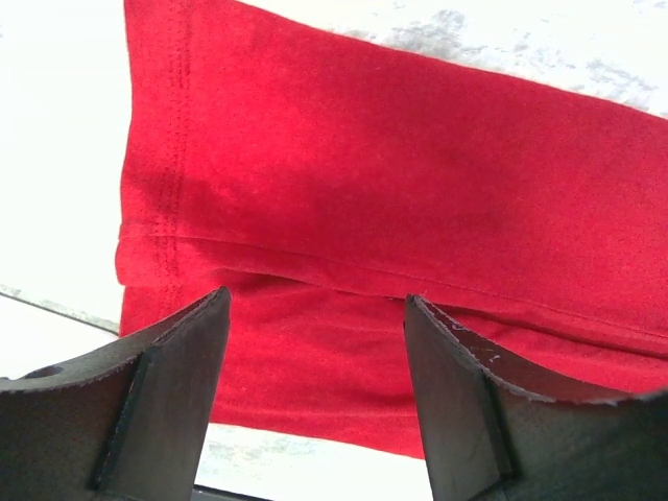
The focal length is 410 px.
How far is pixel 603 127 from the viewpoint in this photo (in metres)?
0.181

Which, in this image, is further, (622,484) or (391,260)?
(391,260)

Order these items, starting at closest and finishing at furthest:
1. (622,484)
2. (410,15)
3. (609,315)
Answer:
(622,484) < (410,15) < (609,315)

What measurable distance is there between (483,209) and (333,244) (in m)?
0.076

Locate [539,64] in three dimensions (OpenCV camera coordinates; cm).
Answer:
(8.8, -8.0, 17.1)

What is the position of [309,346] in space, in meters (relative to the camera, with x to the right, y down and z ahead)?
(-0.013, 0.054, 0.239)

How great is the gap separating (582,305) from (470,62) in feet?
0.467

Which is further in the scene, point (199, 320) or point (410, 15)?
point (410, 15)

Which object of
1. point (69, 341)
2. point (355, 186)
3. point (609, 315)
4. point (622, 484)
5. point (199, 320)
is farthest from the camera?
point (69, 341)

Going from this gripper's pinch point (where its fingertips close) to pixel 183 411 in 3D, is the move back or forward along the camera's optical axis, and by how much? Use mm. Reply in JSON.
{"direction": "back", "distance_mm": 45}

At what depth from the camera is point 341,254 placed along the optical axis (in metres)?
0.208

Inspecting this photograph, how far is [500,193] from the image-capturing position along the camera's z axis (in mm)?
195

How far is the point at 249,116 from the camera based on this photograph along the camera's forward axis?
17.8cm

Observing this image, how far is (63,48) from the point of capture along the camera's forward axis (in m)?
0.169

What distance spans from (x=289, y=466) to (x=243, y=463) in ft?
0.112

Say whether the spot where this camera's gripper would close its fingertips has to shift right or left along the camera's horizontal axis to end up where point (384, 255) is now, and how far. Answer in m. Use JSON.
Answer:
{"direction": "right", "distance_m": 0.032}

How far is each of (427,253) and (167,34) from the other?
15.0 centimetres

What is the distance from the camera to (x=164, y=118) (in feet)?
0.578

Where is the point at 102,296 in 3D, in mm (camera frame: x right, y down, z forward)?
(-130, 25, 229)

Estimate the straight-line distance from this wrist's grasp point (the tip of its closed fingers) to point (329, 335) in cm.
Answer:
9.0

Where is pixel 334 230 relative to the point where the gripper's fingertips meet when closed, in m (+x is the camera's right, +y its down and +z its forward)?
(0.007, -0.029, 0.055)

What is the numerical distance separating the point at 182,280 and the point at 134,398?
0.100 meters

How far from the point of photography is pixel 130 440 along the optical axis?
7.8 cm

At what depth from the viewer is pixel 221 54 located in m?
0.163

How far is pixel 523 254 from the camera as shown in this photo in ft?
0.684

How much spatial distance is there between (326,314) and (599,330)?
0.499 feet

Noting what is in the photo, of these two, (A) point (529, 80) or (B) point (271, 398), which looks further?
(B) point (271, 398)
